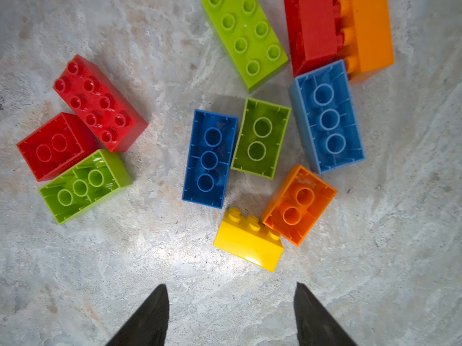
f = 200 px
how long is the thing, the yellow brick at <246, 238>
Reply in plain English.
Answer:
The length of the yellow brick at <246, 238> is about 1.9 in.
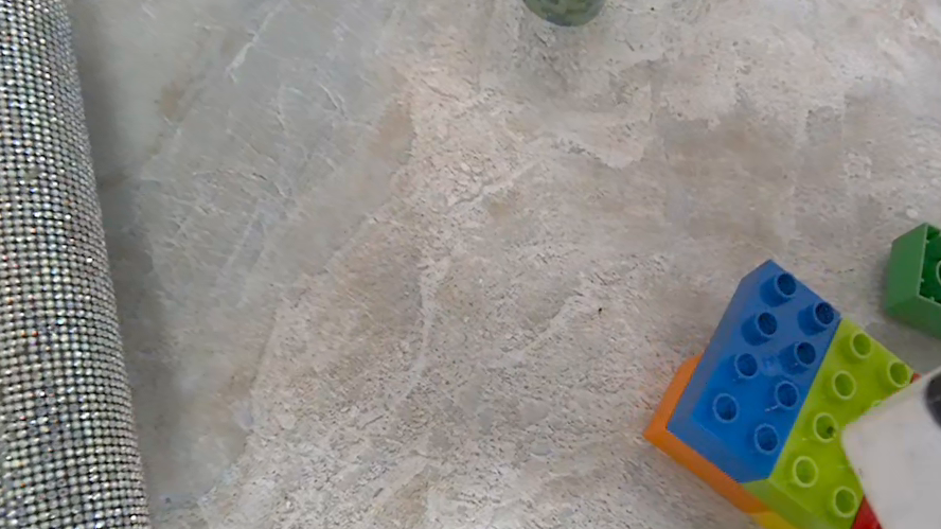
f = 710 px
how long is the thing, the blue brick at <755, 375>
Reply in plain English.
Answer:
The length of the blue brick at <755, 375> is about 2.5 in.
